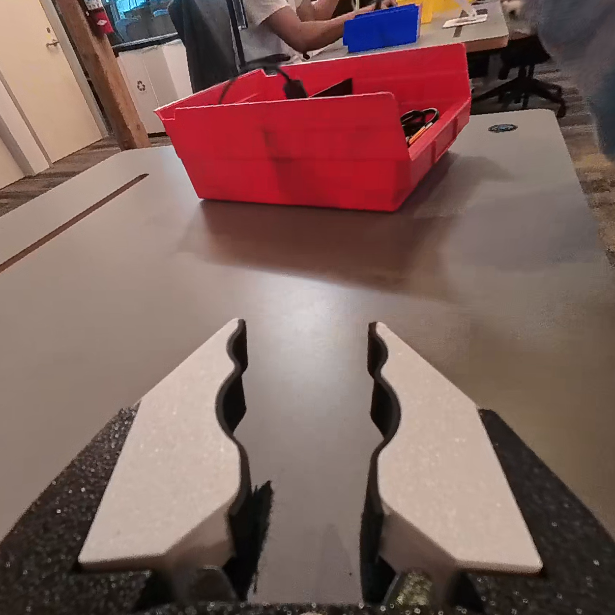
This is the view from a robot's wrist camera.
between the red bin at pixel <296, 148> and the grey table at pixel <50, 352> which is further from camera The more distant is the red bin.
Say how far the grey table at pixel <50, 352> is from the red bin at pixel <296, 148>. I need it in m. Approximately 0.286 m.
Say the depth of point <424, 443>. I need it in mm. It's about 80 mm away.
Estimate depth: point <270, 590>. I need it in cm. Depth: 14.4 cm.
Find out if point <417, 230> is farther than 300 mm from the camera Yes.
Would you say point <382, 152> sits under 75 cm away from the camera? Yes.
